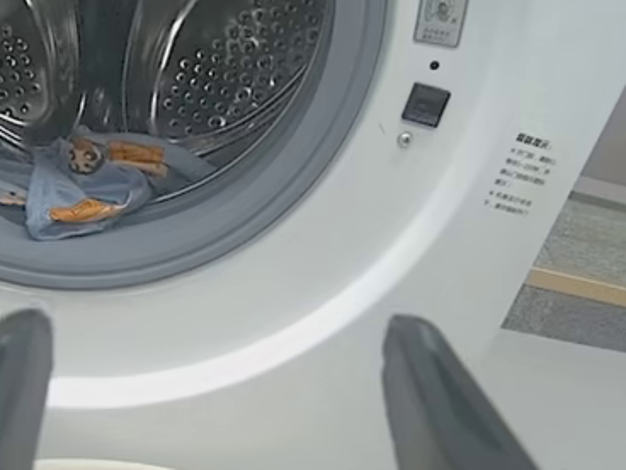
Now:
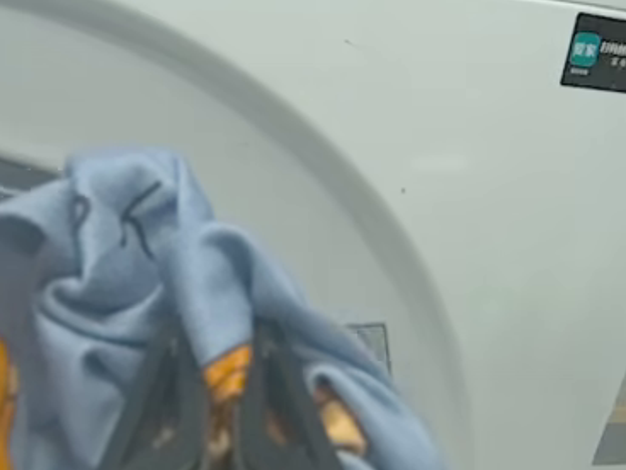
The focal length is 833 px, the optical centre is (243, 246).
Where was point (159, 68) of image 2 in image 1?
out of view
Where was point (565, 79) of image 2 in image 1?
out of view
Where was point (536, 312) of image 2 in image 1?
out of view
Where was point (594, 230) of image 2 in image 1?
out of view
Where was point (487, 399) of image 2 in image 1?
out of view
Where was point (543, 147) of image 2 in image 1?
out of view
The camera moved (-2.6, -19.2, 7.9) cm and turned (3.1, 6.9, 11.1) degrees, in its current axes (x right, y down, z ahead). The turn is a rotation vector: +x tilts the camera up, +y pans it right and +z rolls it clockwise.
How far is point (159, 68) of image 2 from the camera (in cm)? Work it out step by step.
In image 1: out of view, so can't triangulate
Depth by eye ~ 26.1 cm
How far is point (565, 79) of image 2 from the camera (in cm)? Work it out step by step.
In image 1: out of view, so can't triangulate
Depth by eye ~ 29.0 cm
